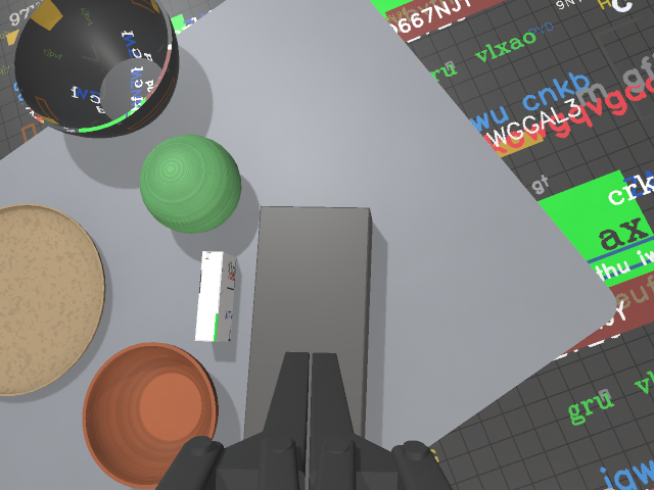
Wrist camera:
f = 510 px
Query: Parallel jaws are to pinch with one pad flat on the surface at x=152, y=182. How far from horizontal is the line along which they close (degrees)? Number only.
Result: 63
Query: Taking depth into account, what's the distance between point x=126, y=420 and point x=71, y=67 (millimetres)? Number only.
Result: 265
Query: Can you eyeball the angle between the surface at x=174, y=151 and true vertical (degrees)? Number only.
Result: 68
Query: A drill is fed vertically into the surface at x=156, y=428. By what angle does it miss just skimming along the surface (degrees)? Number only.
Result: 90
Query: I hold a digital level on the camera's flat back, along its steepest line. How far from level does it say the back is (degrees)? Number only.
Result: 13
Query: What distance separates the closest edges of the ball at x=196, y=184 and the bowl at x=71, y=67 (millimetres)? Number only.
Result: 22
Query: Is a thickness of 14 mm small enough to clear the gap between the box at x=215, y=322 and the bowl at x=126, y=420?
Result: No
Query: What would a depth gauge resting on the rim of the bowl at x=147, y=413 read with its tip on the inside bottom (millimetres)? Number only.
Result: 33
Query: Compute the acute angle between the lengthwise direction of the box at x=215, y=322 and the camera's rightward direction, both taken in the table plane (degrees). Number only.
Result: 87
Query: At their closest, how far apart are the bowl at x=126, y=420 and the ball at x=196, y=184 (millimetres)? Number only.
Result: 74
